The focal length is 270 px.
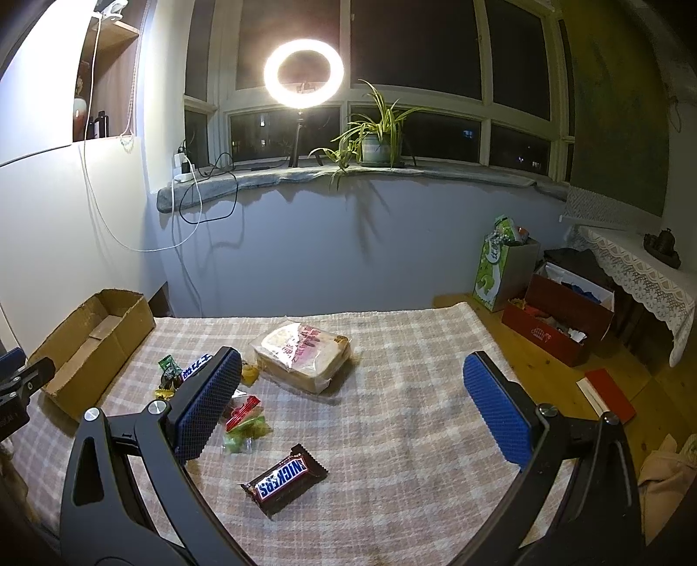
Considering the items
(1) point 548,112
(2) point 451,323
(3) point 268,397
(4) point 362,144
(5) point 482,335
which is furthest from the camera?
(1) point 548,112

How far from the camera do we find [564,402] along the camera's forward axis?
0.45 metres

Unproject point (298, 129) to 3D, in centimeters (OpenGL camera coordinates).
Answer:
(-17.3, 48.4, -79.0)

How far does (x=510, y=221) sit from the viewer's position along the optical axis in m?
0.76

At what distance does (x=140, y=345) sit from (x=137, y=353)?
20 mm

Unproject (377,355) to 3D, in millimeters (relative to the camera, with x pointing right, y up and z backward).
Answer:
(37, -109, -354)

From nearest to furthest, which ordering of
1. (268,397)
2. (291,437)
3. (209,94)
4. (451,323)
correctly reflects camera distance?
(291,437) → (268,397) → (451,323) → (209,94)

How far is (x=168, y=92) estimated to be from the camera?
64.5 centimetres

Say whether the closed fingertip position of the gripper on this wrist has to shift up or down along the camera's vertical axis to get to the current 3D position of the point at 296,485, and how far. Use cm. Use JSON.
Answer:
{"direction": "down", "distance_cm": 15.0}

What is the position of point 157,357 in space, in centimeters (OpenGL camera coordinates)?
(-29.8, -12.8, -32.2)

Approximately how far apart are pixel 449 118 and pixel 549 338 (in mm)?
1375

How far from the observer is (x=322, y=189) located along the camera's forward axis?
29.27 inches

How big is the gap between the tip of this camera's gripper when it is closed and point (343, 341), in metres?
0.21

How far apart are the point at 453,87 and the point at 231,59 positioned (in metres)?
1.32

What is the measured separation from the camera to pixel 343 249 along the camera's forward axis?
32.67 inches

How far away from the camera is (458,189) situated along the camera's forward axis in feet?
2.54

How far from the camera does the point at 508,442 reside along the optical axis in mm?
64

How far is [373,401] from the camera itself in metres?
0.28

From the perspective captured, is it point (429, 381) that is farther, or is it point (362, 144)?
point (362, 144)

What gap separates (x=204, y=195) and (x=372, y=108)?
1.06 meters

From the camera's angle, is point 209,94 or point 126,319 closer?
point 126,319

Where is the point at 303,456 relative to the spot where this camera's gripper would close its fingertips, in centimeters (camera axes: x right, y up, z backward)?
(-4.5, -13.3, -7.7)

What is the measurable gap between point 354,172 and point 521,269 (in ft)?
2.09

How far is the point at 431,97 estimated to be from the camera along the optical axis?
1280 millimetres

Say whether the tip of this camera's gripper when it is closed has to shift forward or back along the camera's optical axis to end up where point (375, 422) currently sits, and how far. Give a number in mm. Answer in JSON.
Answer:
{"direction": "forward", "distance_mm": 127}

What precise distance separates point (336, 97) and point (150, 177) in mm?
1042

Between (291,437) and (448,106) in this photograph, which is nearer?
(291,437)
